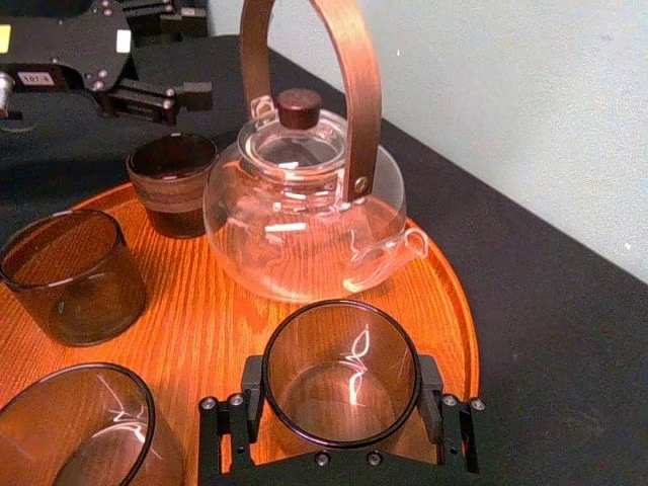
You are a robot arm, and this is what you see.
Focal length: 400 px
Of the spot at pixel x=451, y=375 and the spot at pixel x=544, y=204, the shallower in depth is the spot at pixel x=451, y=375.
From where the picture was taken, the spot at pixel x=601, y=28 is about 27 centimetres away.
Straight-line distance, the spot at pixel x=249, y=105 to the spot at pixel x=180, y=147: 9 centimetres.
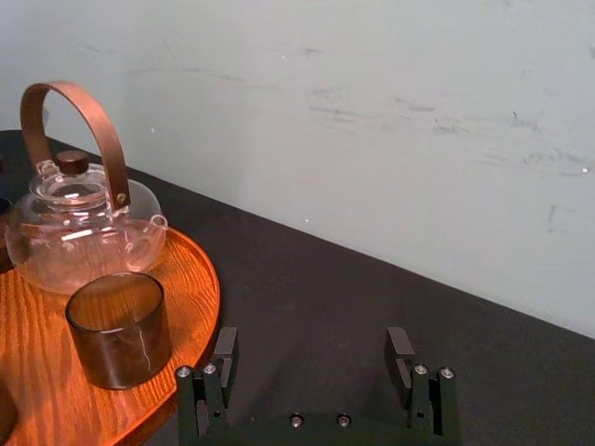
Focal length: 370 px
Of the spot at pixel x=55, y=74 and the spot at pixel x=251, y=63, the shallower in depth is the spot at pixel x=251, y=63.
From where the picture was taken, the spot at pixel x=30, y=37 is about 66 centimetres away.
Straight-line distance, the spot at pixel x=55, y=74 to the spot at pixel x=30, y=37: 8 centimetres.
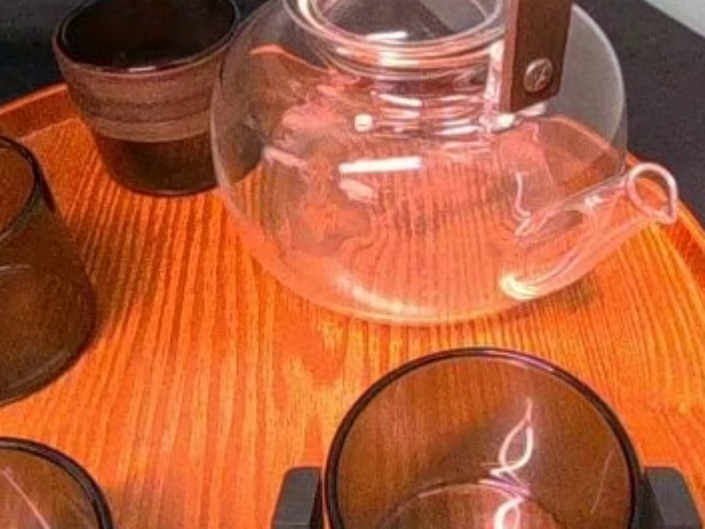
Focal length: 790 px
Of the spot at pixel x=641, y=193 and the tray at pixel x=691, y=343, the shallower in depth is the spot at pixel x=641, y=193.
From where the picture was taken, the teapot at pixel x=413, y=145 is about 22 centimetres away.
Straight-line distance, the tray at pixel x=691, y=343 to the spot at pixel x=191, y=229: 19 centimetres.
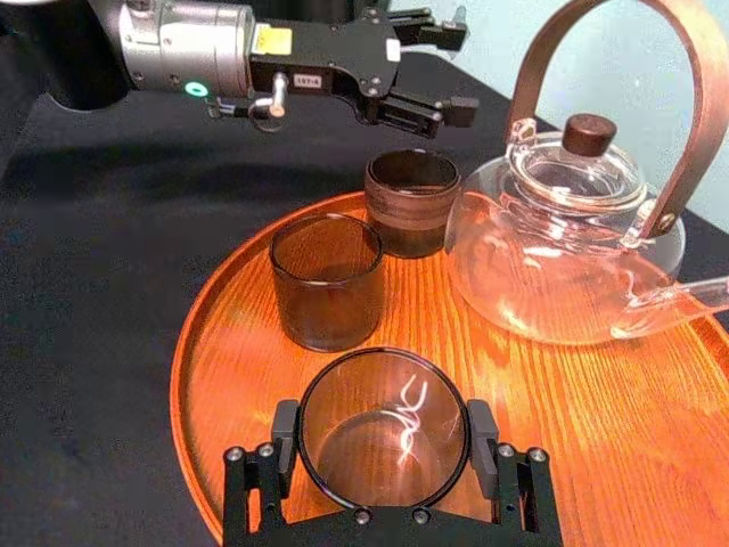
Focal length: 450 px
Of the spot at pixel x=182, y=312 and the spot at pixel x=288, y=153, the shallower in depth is the spot at pixel x=182, y=312.
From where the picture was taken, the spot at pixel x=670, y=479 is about 22 centimetres away.
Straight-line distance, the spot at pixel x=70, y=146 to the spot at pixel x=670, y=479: 60 centimetres.
